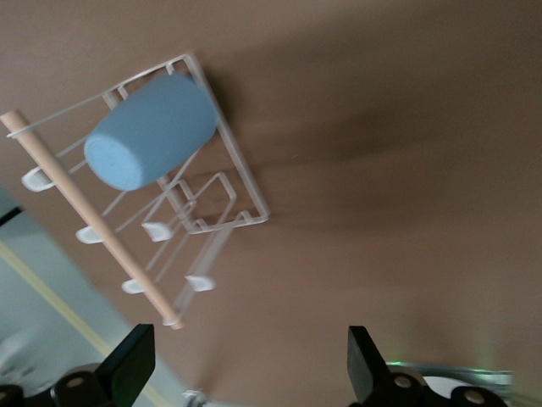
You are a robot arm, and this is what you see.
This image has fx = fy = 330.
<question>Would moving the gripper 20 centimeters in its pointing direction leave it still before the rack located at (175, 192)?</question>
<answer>yep</answer>
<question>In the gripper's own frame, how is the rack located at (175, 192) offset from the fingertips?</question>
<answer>left: 13.1 centimeters, up: 5.6 centimeters, forward: 31.3 centimeters</answer>
